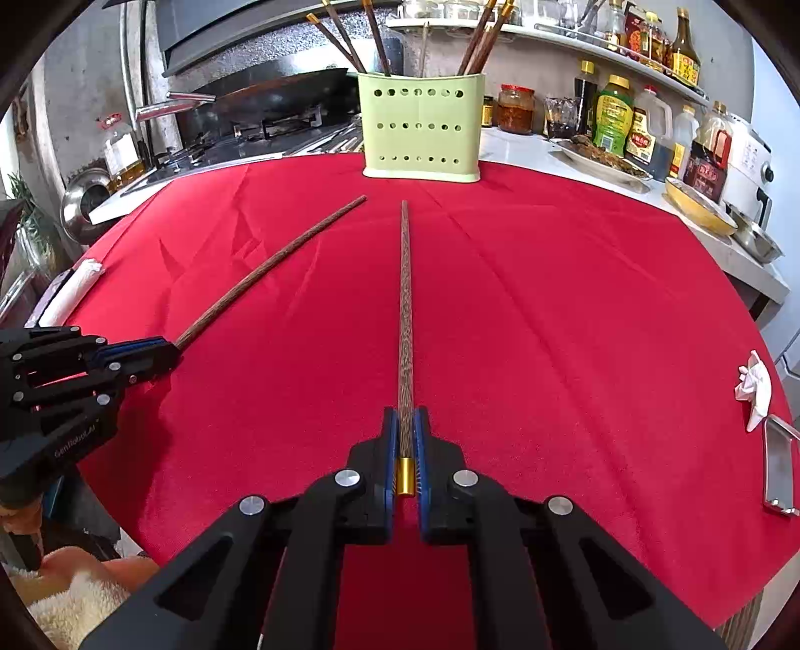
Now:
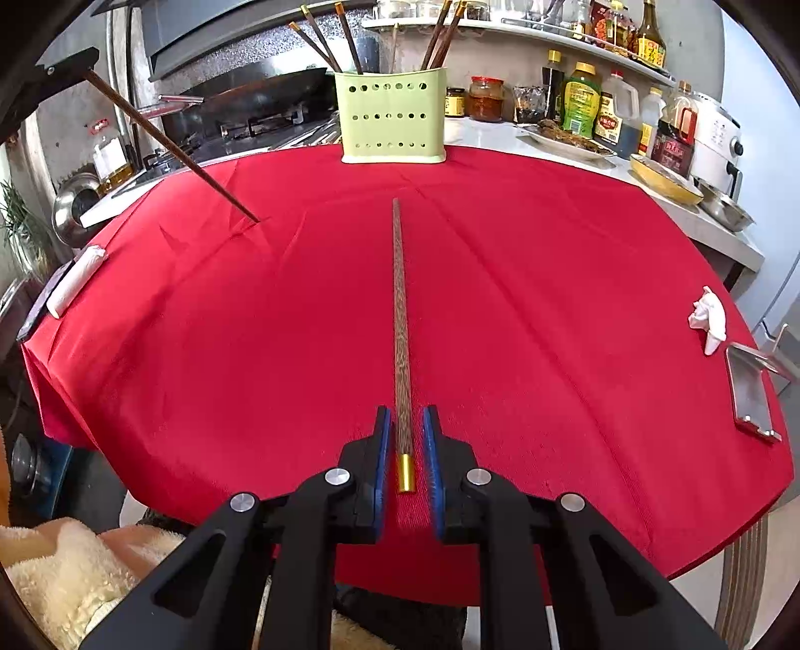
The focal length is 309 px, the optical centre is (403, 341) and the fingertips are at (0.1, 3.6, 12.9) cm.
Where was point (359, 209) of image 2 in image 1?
[383, 237]
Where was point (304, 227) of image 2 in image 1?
[319, 250]
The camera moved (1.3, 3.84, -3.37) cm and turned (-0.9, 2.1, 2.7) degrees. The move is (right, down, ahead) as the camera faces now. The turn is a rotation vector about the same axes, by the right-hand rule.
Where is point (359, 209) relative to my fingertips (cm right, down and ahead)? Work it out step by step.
In image 1: (383, 237)
Lens distortion: too large to triangulate
Depth by eye: about 26.7 cm
Right of the camera: about -4.1 cm
Down from the camera: about -12.3 cm
From the fingertips = (right, down, depth) - fingertips = (-4.1, -12.3, 26.7) - (0.1, 3.6, 12.9) = (-4.2, -15.9, 13.8) cm
If I closed now, would that point be between the fingertips? no
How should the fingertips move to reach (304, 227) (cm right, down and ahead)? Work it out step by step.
In image 1: (319, 250)
Lens distortion: too large to triangulate
Depth by eye: about 24.9 cm
Right of the camera: about -8.7 cm
Down from the camera: about -10.0 cm
From the fingertips = (right, down, depth) - fingertips = (-8.7, -10.0, 24.9) - (0.1, 3.6, 12.9) = (-8.8, -13.6, 12.0) cm
If I closed now, would that point be between the fingertips? no
